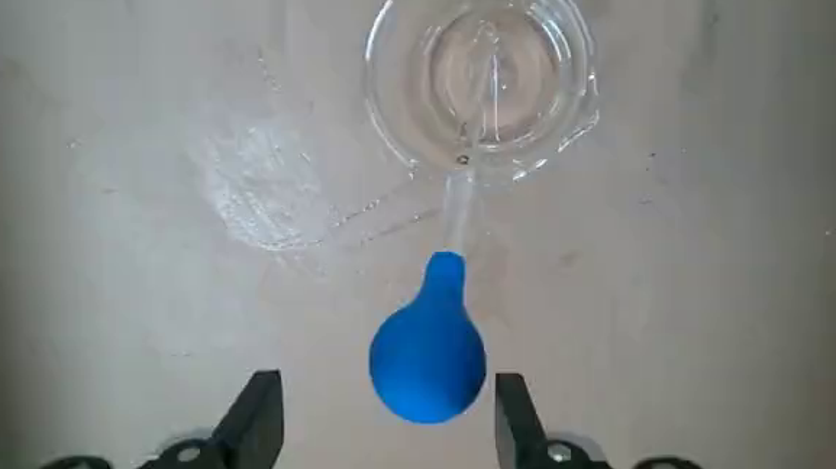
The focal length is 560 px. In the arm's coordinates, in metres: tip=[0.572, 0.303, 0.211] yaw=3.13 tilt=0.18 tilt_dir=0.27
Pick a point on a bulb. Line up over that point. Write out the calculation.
Bulb: at (428, 356)
Going straight down, the gripper lands at: (391, 392)
Error right in the picture: about 0.011 m
Error up in the picture: about 0.013 m
Picture right, in the arm's axes = (cos(yaw), sin(yaw)) = (cos(3.13), sin(3.13)) = (-1.000, 0.012)
Picture up, in the arm's axes = (-sin(yaw), cos(yaw)) = (-0.012, -1.000)
Move = error right * picture right + error up * picture up = 0.011 * (-1.000, 0.012) + 0.013 * (-0.012, -1.000) = (-0.011, -0.013) m
New position = tip + move = (0.572, 0.303) + (-0.011, -0.013) = (0.561, 0.290) m
Distance to move = sqrt((-0.011)^2 + (-0.013)^2) = 0.017 m
Lined up before moving (within 0.02 m)? 0.017 < 0.02, so yes
